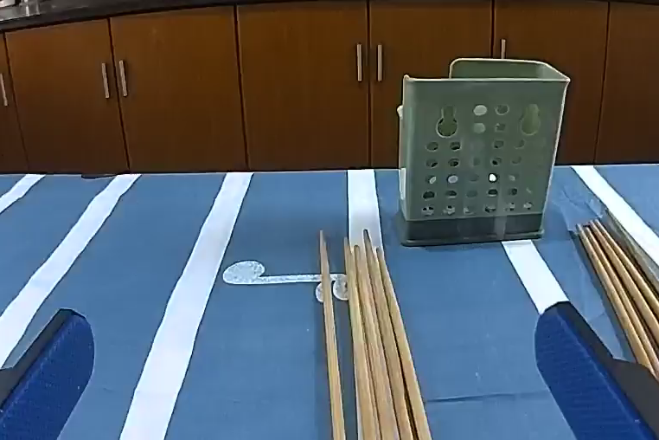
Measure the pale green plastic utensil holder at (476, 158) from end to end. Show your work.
Physical size ≈ 16.0 cm
Edges: (481, 242), (486, 58)
Size in the image = √((486 - 481)² + (242 - 58)²) = 184 px
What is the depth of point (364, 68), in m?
1.56
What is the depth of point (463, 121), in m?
0.40
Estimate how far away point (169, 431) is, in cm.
26.3
